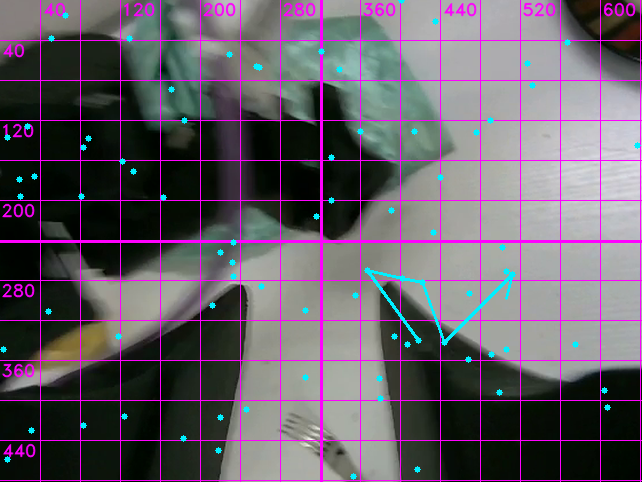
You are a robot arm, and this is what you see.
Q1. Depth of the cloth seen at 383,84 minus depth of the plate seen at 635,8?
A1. 102 millimeters

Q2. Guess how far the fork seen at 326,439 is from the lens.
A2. 405 millimeters

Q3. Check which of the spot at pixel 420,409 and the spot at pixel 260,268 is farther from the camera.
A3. the spot at pixel 260,268

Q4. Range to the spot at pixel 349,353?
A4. 402 millimeters

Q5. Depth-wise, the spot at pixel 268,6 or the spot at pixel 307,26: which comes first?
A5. the spot at pixel 268,6

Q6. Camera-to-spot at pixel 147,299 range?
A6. 551 millimeters

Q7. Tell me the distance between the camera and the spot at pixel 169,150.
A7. 240 millimeters

